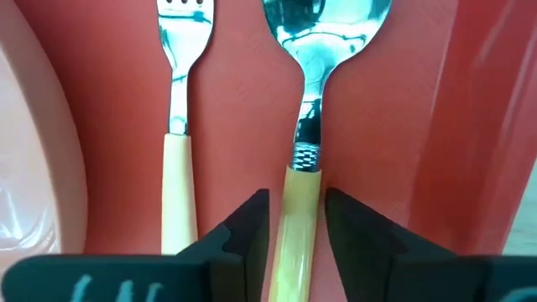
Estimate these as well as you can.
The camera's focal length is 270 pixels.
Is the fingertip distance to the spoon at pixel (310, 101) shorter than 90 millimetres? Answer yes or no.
Yes
